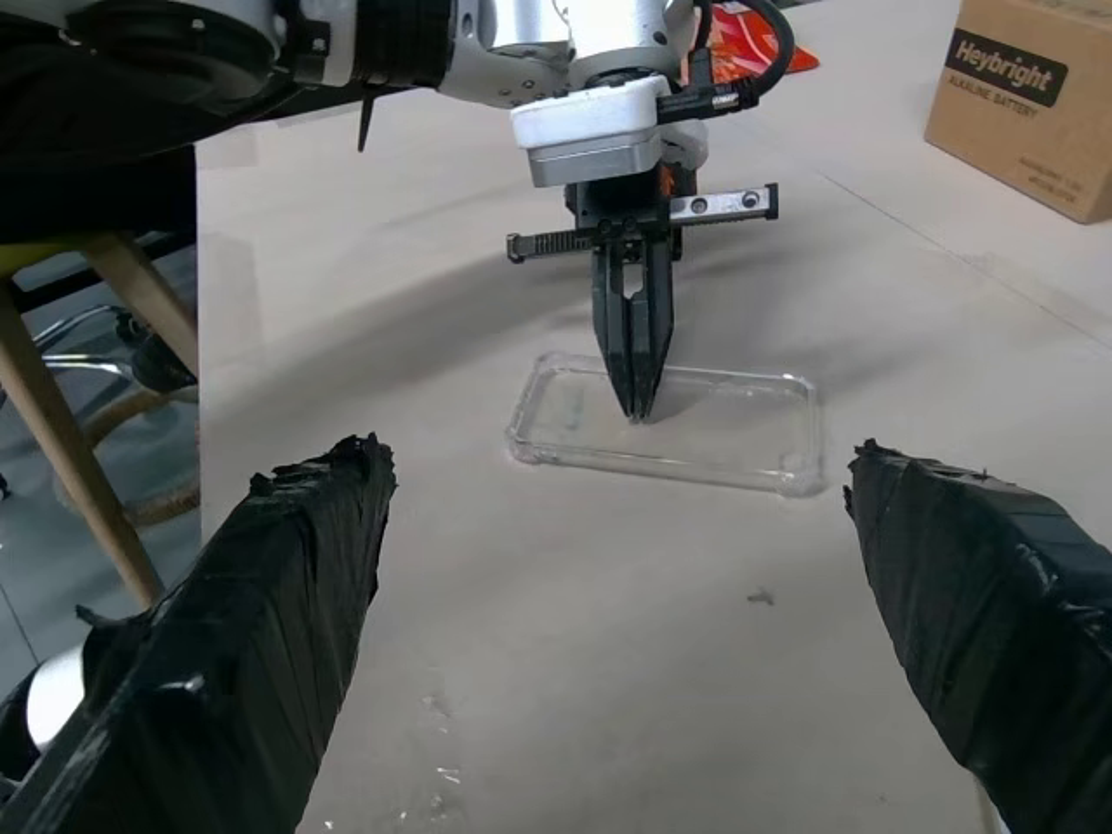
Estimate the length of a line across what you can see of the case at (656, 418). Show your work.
Physical size ~ 12.6 cm
Opposite edges: (518, 401), (823, 440)
Size in pixels = sqrt((823 - 518)**2 + (440 - 401)**2) = 307 px
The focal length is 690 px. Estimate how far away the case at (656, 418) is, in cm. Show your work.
Distance = focal length * physical size / size in pixels = 690 * 12.6 / 307 = 28.3 cm
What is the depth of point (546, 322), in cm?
33.9
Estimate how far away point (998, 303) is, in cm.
31.4
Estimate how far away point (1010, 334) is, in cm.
29.8
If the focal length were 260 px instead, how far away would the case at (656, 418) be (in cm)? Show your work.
Distance = focal length * physical size / size in pixels = 260 * 12.6 / 307 = 10.7 cm
